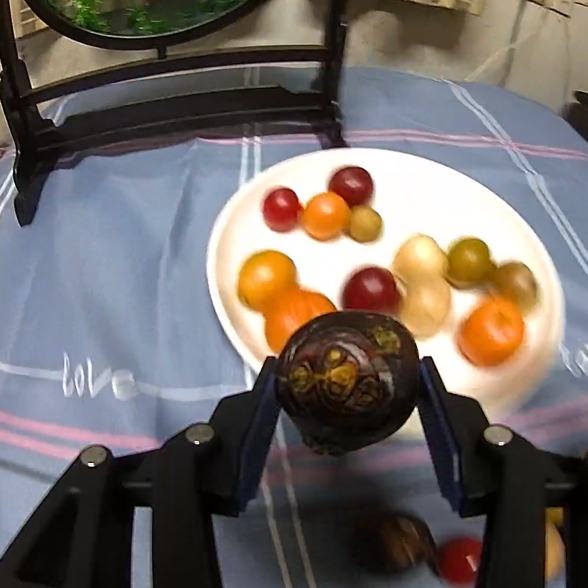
Query: Suppose the orange fruit at (489, 337) is moved to where the small round glossy red fruit at (282, 207) now sits. Which way does it go in the image, left or right?
Result: left
Query: The arm sets a ruler down so it separates the orange fruit at (489, 337) from the small round glossy red fruit at (282, 207). Which side of the ruler is the orange fruit at (489, 337) on in the image, left or right?
Result: right
